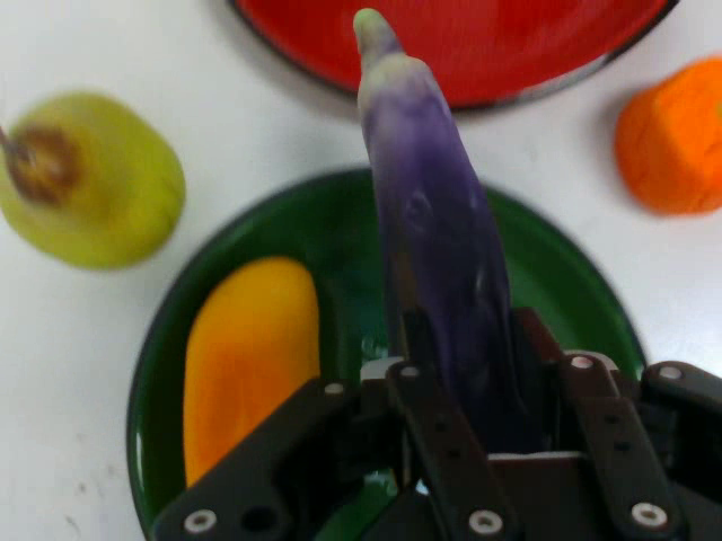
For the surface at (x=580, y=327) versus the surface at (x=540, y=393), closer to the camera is the surface at (x=540, y=393).
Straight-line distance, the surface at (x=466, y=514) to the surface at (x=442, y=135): 126 mm.
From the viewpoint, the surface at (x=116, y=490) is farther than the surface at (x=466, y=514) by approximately 231 mm.
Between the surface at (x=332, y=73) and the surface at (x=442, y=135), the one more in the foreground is the surface at (x=442, y=135).
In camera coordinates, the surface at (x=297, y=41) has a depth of 318 mm.
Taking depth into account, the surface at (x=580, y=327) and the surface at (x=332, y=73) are 160 mm apart.
